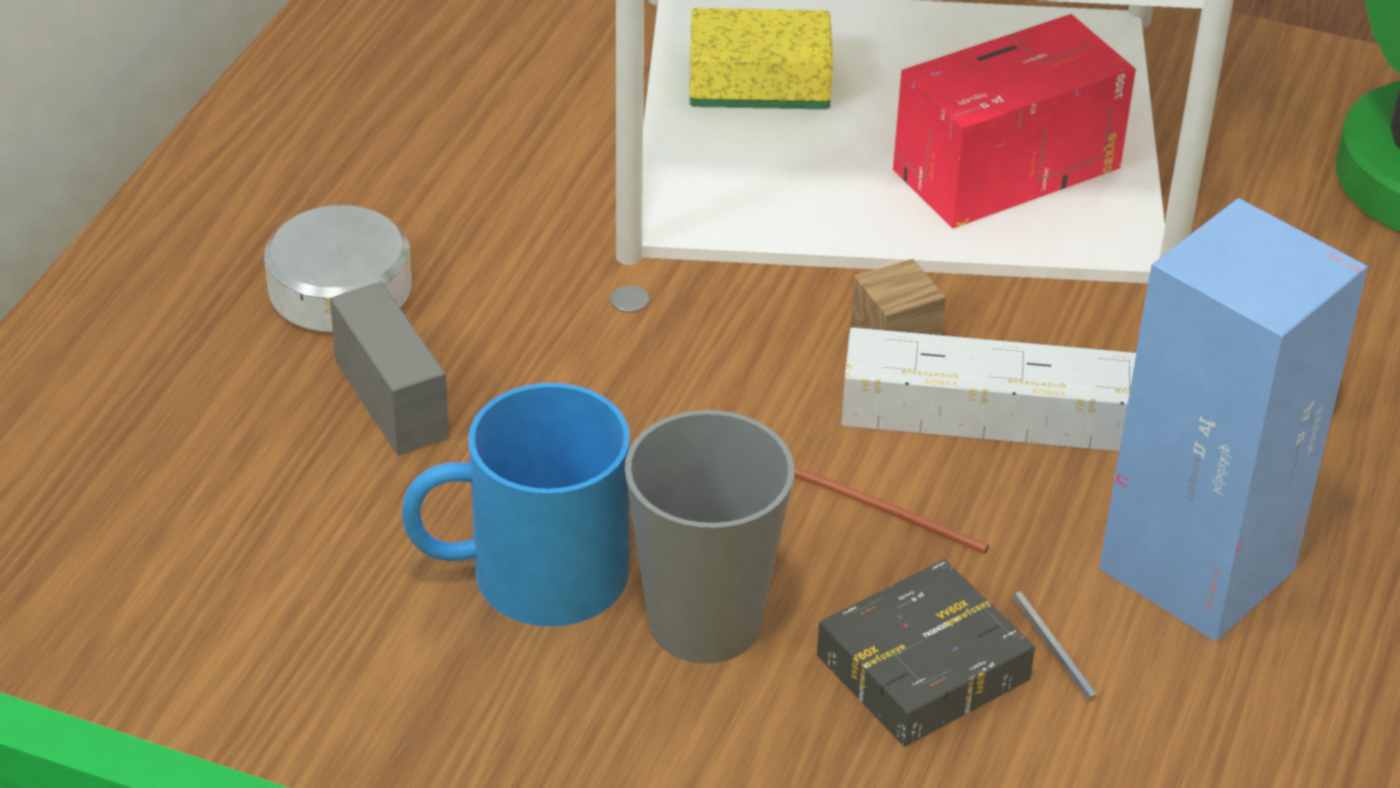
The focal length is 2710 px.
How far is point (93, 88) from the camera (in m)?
1.763
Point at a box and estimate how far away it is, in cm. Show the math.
Location: (986, 389)
Edges: (983, 438), (992, 340)
Span in the image = √((992 − 983)² + (438 − 340)²) = 98 px
Real span ≈ 5.6 cm
Depth = focal length × real span ÷ span in the image = 2710 × 5.6 ÷ 98 = 154.9 cm
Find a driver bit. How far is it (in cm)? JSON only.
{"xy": [1055, 647], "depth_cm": 140.8}
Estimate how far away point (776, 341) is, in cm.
159.2
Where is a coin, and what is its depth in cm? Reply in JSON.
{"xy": [629, 299], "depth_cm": 161.4}
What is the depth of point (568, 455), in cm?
144.4
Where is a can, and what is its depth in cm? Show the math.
Location: (334, 261)
Edges: (266, 276), (409, 260)
Span in the image = √((409 − 266)² + (276 − 260)²) = 144 px
Real span ≈ 8.3 cm
Depth = focal length × real span ÷ span in the image = 2710 × 8.3 ÷ 144 = 156.2 cm
